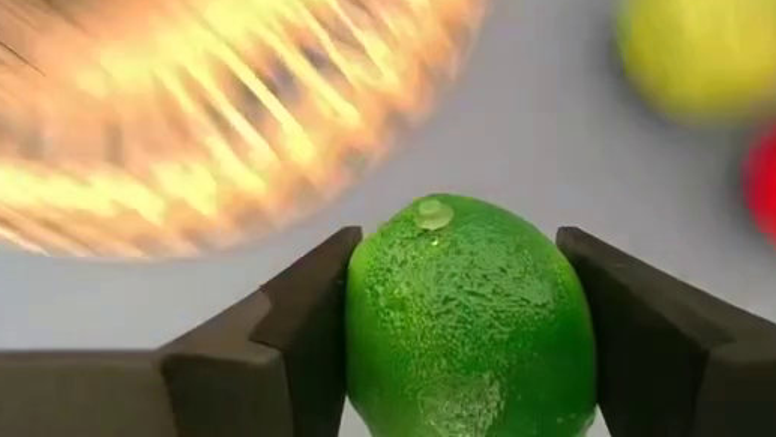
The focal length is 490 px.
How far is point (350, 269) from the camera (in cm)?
8.8
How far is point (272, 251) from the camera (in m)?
0.203
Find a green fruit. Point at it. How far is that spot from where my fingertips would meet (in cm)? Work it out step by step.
Where the fingertips would meet: at (461, 256), depth ≈ 11.0 cm
Green fruit: at (470, 349), depth ≈ 7.4 cm
Ahead = object depth − fingertip depth = 7.4 − 11.0 = -3.6 cm
Right of the fingertips ≈ -0.2 cm
Down from the fingertips ≈ 0.8 cm
Total distance = √(ahead² + right² + down²) = √((-3.6)² + (-0.2)² + 0.8²) = 3.7 cm
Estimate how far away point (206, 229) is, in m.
0.202
